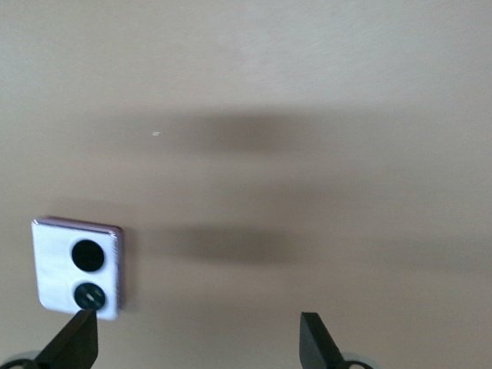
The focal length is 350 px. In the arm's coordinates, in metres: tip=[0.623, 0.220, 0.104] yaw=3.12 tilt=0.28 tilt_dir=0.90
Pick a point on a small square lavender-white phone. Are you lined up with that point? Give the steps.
Small square lavender-white phone: at (79, 255)
Spot straight below the gripper: (232, 224)
Error right in the image ~ -0.126 m
Error up in the image ~ -0.028 m
Image right, in the arm's axes = (cos(yaw), sin(yaw)) = (cos(3.12), sin(3.12)) = (-1.000, 0.022)
Image up, in the arm's axes = (-sin(yaw), cos(yaw)) = (-0.022, -1.000)
Move = error right * image right + error up * image up = -0.126 * (-1.000, 0.022) + (-0.028) * (-0.022, -1.000) = (0.127, 0.025) m
Goal = tip + move = (0.623, 0.220) + (0.127, 0.025) = (0.750, 0.245) m
Distance to move = sqrt(0.127**2 + 0.025**2) = 0.129 m
Lined up (within 0.02 m)? 0.129 >= 0.02, so no
